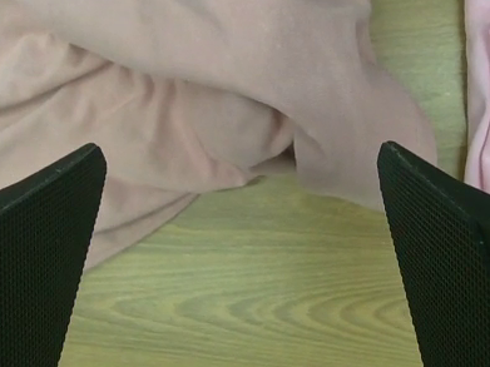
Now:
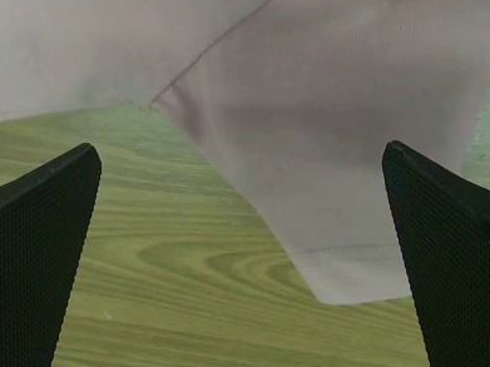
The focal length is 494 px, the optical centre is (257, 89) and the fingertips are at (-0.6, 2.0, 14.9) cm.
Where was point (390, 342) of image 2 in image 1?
[369, 365]
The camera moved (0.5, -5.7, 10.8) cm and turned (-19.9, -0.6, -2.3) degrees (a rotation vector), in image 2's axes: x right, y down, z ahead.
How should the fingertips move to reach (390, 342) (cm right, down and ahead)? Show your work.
In image 1: (369, 365)
Lens distortion: small
Corrected for the turn = (369, 365) rotated by (19.9, 0.6, 2.3) degrees = (354, 174)
Disparity in y = 174 - 342 = -168 px
Pixels from centre = 174 - 89 = 85 px
Depth = (focal length · move down - pixels from centre · move ahead) / disparity = (494 · (-5.7) - 85 · 10.8) / (-168) = (-2815.8 - 918) / (-168) = -3733.8 / (-168) = 22.2 cm
Right of the camera ≈ 6.1 cm
Down from the camera ≈ 11.5 cm
Offset = (right, down, depth) - fingertips = (6.1, 11.5, 22.2) - (-0.6, 2.0, 14.9) = (6.7, 9.5, 7.3) cm
Would closing now pinch that exact spot? no
